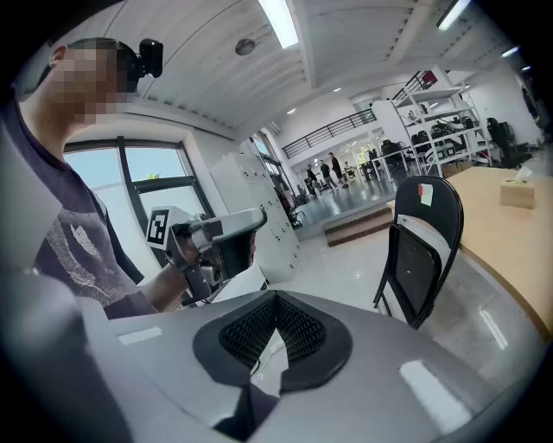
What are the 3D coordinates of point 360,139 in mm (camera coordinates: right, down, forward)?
(4309, -4370, 5265)

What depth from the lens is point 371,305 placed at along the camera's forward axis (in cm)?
83.7

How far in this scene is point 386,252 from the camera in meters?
1.27

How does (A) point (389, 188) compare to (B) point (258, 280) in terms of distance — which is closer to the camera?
(B) point (258, 280)

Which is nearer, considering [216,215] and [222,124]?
[216,215]

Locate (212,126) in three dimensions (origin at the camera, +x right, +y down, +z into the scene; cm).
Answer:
(-109.7, -169.9, 180.1)

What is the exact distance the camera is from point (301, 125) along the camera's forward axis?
5669 mm

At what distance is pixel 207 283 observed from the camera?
0.17 meters

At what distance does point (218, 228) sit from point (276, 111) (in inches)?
114.82

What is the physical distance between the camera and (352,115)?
16.386ft

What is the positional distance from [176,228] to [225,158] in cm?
157.4

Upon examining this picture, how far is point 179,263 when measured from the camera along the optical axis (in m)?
0.16

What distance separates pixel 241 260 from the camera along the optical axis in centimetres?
20.9

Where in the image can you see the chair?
(423, 247)

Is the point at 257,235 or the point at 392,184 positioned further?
the point at 392,184

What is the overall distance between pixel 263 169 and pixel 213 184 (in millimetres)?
909

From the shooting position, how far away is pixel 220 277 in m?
0.20

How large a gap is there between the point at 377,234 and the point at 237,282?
2104 millimetres
